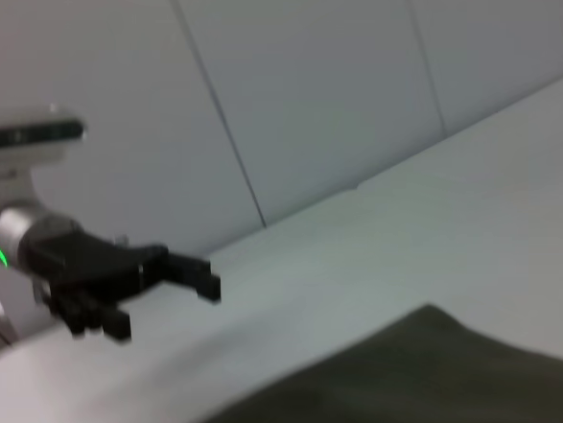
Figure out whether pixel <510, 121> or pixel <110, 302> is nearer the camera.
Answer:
pixel <110, 302>
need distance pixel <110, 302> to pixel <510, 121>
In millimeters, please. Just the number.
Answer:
789
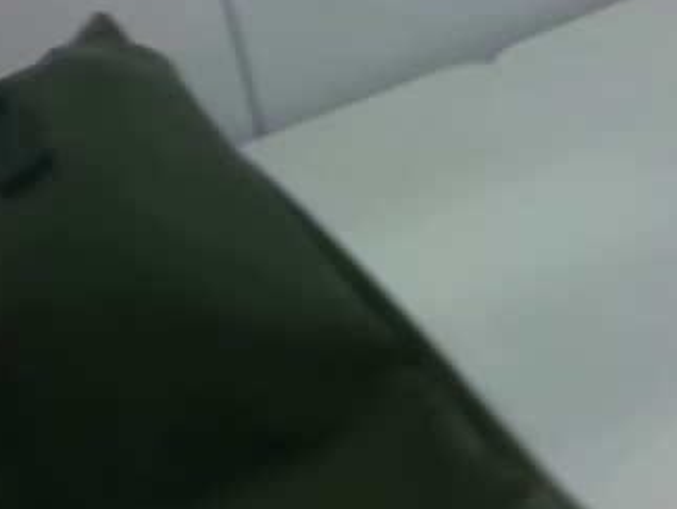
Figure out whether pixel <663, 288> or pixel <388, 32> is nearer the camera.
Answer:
pixel <663, 288>
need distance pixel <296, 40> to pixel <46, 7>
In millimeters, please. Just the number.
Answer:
164
